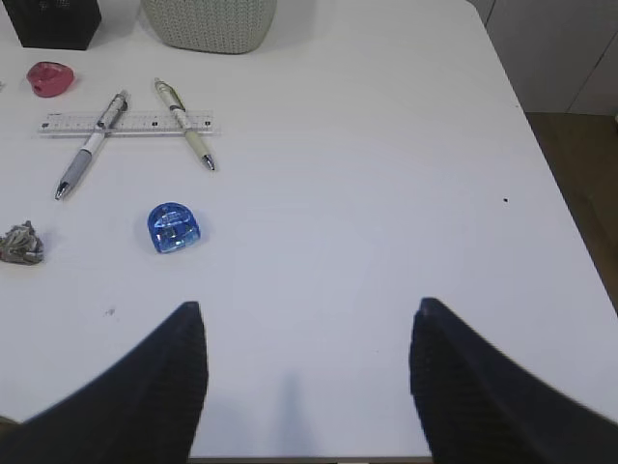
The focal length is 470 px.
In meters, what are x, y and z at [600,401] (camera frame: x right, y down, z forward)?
(0.201, 0.130, 0.331)

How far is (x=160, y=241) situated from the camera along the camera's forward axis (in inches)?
14.61

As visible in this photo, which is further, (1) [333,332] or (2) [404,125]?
(2) [404,125]

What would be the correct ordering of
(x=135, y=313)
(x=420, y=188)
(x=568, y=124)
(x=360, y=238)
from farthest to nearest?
(x=568, y=124), (x=420, y=188), (x=360, y=238), (x=135, y=313)

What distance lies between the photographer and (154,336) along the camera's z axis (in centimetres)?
9.8

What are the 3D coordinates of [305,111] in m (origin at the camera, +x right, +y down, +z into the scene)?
(-0.005, -0.108, 0.500)

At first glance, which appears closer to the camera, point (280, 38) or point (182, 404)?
point (182, 404)

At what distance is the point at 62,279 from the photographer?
36.1 centimetres

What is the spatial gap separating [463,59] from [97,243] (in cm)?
45.8

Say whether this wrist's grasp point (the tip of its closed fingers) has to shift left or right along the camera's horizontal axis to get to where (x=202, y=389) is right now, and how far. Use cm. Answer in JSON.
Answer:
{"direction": "left", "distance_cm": 2.5}

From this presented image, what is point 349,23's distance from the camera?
2.007 feet

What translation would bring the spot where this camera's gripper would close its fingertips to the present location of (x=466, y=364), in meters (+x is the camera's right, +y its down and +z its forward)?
(0.029, 0.002, -0.035)

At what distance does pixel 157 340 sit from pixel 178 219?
0.971 ft

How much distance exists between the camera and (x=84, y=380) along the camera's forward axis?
1.040 feet

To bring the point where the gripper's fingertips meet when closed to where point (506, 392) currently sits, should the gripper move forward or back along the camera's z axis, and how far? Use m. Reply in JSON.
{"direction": "back", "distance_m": 0.044}

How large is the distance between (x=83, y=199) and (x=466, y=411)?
0.397m

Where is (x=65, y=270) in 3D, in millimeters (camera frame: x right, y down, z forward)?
(-188, 43, 367)

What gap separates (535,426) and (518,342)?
0.318 meters

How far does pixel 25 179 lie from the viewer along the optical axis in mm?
420

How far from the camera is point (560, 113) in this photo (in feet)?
5.409

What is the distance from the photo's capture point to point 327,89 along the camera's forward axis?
0.525 m

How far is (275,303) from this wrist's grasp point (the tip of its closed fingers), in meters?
0.244

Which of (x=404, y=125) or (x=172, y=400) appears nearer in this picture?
(x=172, y=400)

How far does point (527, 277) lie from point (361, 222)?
142 millimetres

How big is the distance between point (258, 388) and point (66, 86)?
0.373 m

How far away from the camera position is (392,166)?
457 millimetres

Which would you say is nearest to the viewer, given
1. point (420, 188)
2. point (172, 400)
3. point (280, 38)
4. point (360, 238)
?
point (172, 400)
